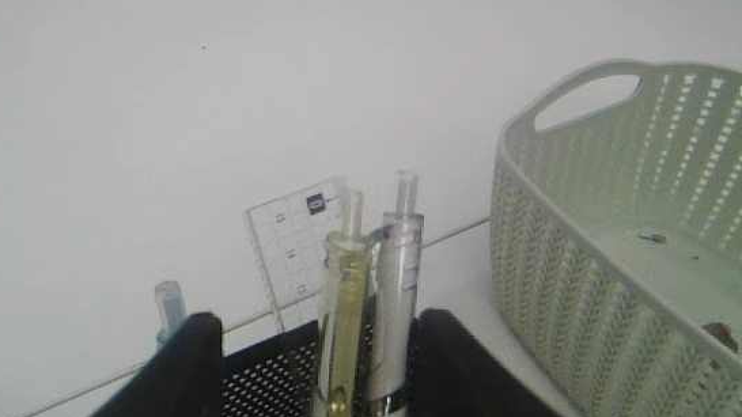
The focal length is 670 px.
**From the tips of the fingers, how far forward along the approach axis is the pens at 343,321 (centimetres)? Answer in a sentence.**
Moving straight along its axis, the tool tip reaches the level of the pens at 343,321 after 3.6 centimetres.

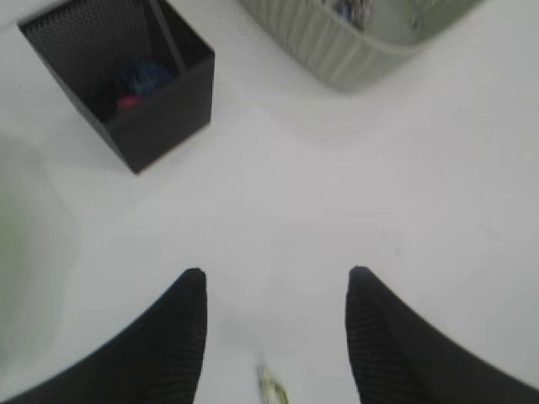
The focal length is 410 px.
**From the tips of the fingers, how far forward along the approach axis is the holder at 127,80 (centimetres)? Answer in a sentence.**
Moving straight along its axis, the tool tip reaches the level of the holder at 127,80 after 18.7 centimetres.

